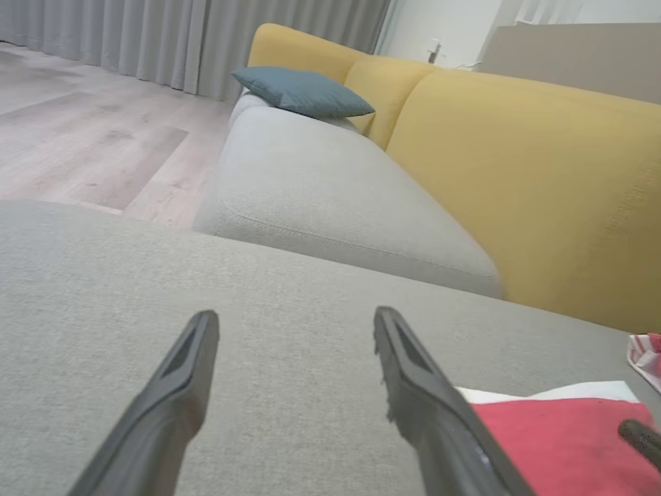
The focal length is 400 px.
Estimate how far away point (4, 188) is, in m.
1.137
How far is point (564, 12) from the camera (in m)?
1.519
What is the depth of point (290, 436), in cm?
23.3
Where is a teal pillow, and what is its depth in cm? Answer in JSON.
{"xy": [302, 92], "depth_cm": 157.5}
